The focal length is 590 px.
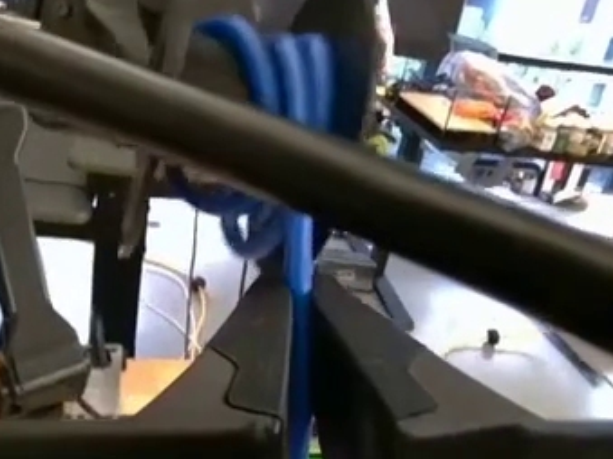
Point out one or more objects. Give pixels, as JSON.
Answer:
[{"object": "blue strand", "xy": [301, 344]}]

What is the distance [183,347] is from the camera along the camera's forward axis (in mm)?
1979

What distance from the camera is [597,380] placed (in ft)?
7.595

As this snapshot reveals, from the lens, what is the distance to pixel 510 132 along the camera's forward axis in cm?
207.5

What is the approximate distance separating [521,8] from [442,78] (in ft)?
4.728

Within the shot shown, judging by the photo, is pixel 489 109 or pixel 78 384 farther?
pixel 489 109

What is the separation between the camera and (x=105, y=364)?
701mm

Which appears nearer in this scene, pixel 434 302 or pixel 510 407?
pixel 510 407

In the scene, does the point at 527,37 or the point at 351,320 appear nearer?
the point at 351,320

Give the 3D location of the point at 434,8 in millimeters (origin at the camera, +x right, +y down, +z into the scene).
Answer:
(708, -1239, 3268)

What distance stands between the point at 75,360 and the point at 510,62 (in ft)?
11.915

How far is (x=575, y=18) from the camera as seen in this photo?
11.942ft

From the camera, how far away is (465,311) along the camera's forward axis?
2.569m

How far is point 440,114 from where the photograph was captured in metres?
2.158

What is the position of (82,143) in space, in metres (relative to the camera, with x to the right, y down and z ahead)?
(-0.323, -0.124, 0.802)

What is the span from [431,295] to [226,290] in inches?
35.89

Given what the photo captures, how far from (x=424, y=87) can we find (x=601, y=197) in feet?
6.838

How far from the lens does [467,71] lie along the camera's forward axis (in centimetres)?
232.0
